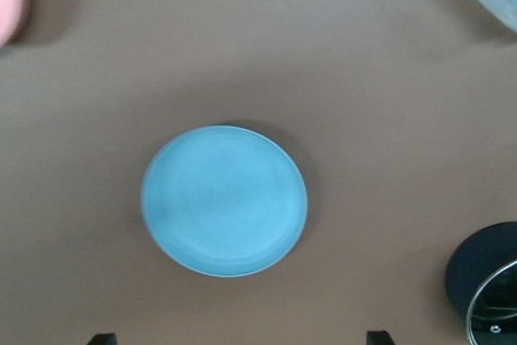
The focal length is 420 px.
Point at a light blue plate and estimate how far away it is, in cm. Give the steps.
Pixel: (224, 199)
Opposite edges: (142, 201), (307, 201)
Size in the image = 307 − 142 = 165 px
Real size ≈ 20.6 cm
Depth = focal length × real size / size in the image = 420 × 20.6 / 165 = 52.4 cm
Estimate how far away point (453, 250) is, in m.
0.557
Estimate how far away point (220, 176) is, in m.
0.522
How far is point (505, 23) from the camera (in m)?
0.461
